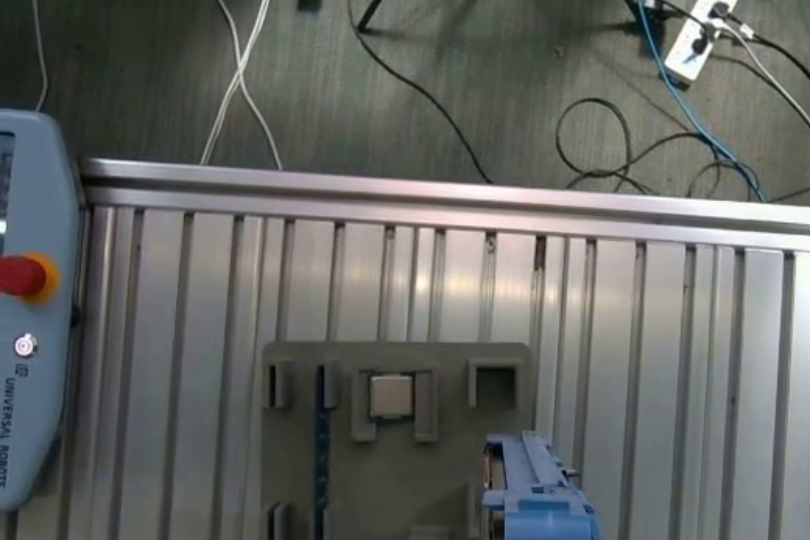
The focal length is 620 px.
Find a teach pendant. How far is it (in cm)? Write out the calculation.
Pixel: (24, 308)
Endpoints: (40, 114), (40, 473)
Apparent span = 473 − 114 = 359 px
Physical span ≈ 26.7 cm
Distance from the camera = focal length × physical span / apparent span = 620 × 26.7 / 359 = 46.1 cm
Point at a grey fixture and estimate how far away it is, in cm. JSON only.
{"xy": [335, 480], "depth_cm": 47.4}
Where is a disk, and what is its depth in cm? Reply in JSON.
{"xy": [544, 532], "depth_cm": 12.7}
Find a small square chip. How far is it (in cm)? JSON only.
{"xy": [393, 396], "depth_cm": 46.8}
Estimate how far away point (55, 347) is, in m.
0.451
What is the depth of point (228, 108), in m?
1.340
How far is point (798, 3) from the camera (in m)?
1.362
